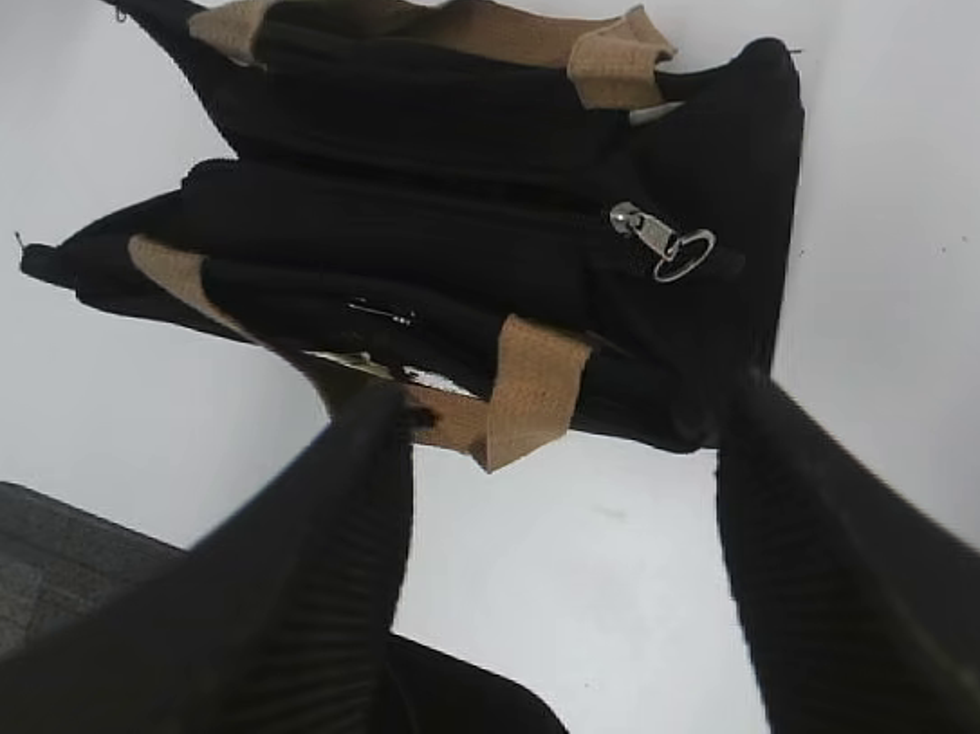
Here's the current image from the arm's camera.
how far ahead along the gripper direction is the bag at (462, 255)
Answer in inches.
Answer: Approximately 5.4 in.
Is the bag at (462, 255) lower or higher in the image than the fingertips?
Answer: Higher.
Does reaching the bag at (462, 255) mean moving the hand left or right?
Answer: Left.
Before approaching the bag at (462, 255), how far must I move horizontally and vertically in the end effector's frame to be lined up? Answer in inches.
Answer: 1.1 in to the left, 1.1 in down.
